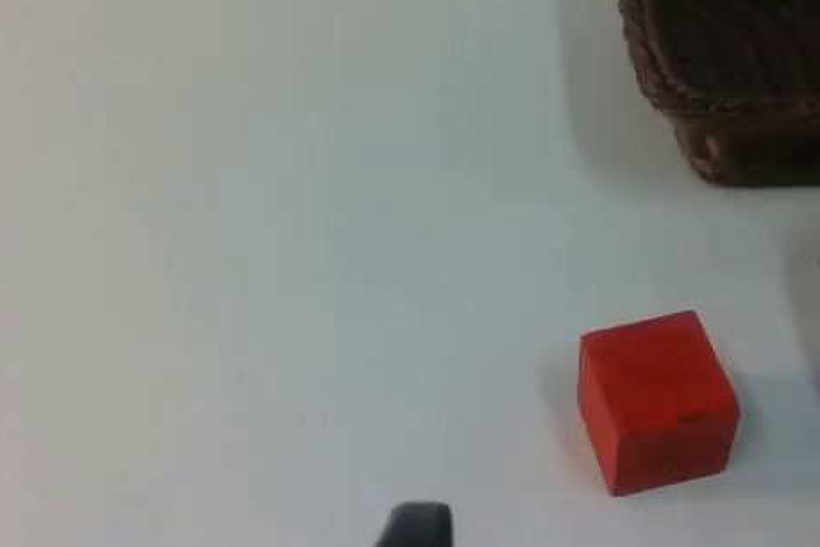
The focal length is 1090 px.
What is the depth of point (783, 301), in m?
0.50
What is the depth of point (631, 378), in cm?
42.0
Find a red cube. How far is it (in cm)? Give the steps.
Location: (658, 397)
Opposite edges: (640, 323), (676, 481)
Apparent size = √((676 - 640)² + (481 - 323)²) = 162 px
Actual size ≈ 6.5 cm
Depth = focal length · actual size / apparent size = 1090 · 6.5 / 162 = 43.7 cm
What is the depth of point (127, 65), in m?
0.62
